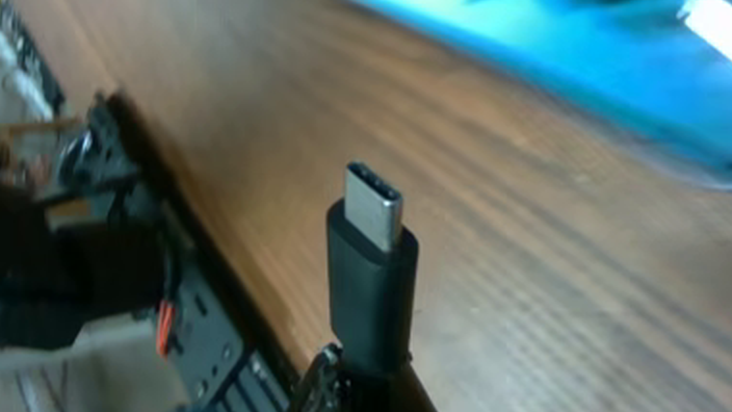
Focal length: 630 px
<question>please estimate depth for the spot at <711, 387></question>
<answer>~0.241 metres.</answer>
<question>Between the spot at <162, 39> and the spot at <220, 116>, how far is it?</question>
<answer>~0.090 metres.</answer>
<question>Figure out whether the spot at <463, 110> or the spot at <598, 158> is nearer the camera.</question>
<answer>The spot at <598, 158>.</answer>
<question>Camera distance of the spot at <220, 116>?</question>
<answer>~0.421 metres.</answer>
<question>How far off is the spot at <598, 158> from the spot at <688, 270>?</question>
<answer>~0.056 metres.</answer>
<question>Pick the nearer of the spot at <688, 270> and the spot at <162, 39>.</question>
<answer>The spot at <688, 270>.</answer>
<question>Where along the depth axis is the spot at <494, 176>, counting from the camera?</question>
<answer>~0.294 metres.</answer>
